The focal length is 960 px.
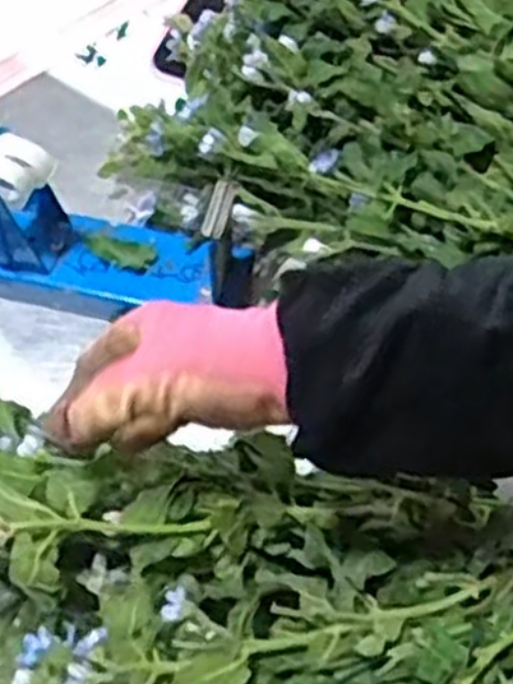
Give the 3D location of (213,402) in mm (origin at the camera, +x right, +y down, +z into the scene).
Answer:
(-18, 25, 419)

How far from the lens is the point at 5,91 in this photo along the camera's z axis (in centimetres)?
72.2

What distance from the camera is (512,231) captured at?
1.998 ft

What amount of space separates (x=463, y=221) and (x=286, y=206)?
117 mm

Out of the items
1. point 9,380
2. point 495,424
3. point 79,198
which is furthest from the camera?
point 79,198

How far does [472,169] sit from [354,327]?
0.293 metres

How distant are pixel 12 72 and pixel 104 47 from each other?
0.249ft

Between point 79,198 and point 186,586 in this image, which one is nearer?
point 186,586

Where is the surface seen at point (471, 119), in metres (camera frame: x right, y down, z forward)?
(0.150, -0.155, 0.651)

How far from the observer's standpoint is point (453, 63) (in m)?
0.643

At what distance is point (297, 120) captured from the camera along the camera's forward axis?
2.136 feet

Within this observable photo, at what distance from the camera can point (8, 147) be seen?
1.850 feet

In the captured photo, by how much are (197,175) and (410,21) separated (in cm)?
18.8

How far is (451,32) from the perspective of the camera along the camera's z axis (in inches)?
25.40

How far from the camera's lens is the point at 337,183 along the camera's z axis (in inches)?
24.67

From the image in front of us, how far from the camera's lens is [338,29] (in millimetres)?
670

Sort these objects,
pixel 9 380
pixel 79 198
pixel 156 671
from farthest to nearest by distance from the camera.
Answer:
pixel 79 198 → pixel 9 380 → pixel 156 671

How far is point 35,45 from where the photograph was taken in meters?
0.731

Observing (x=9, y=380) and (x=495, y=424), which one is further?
(x=9, y=380)

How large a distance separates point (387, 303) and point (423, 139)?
11.27 inches

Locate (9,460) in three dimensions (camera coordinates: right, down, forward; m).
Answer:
(-0.129, 0.060, 0.523)

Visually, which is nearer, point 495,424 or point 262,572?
point 495,424

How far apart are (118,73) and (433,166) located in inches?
10.62
